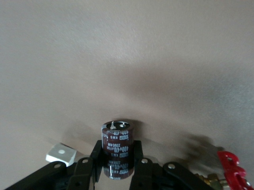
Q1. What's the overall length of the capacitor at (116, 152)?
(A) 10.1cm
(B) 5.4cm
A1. (B) 5.4cm

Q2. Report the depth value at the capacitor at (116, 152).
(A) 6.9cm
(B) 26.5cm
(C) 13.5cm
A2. (C) 13.5cm

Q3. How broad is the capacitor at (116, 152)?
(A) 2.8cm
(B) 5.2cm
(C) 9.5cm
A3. (A) 2.8cm

